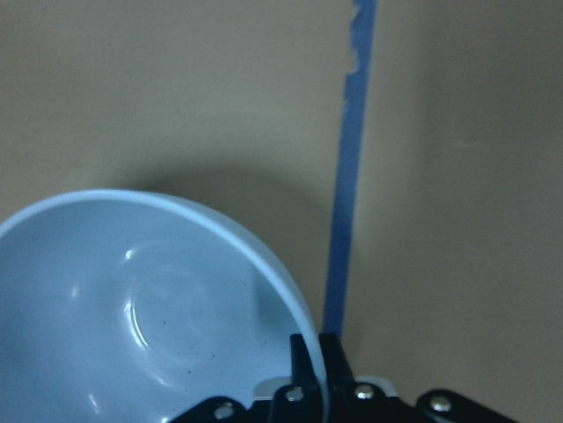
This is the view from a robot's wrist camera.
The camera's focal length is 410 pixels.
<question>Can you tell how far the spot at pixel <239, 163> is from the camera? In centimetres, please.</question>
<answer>I'd estimate 18.9 centimetres.</answer>
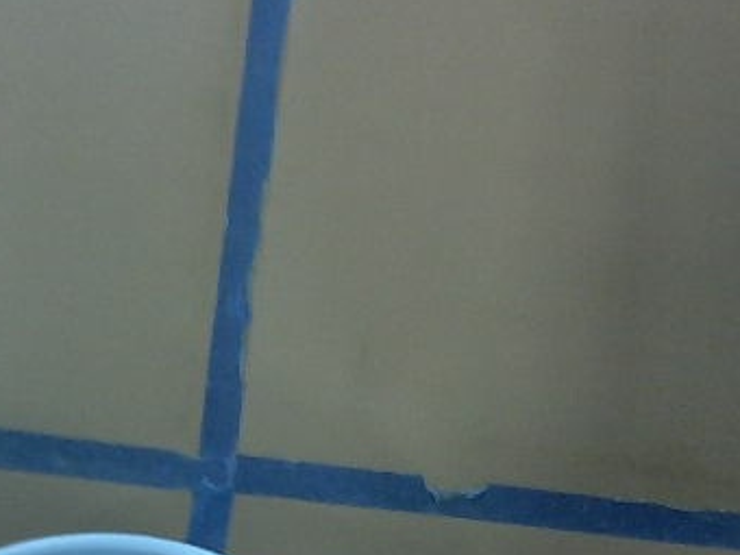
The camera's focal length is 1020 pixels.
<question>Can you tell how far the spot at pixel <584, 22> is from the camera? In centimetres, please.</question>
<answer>I'd estimate 25.3 centimetres.</answer>
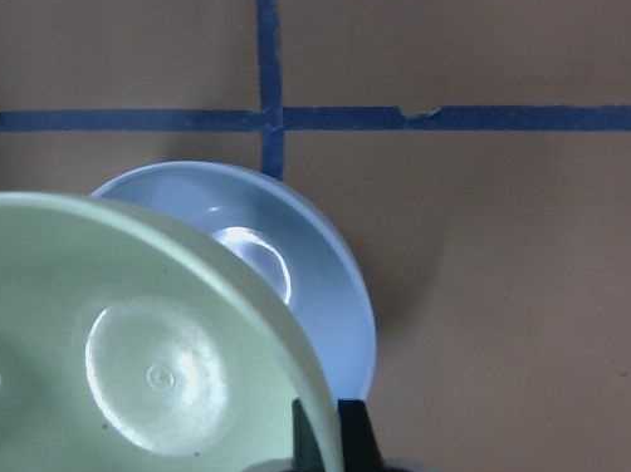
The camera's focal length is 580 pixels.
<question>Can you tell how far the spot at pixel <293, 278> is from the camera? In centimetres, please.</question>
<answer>I'd estimate 25.6 centimetres.</answer>
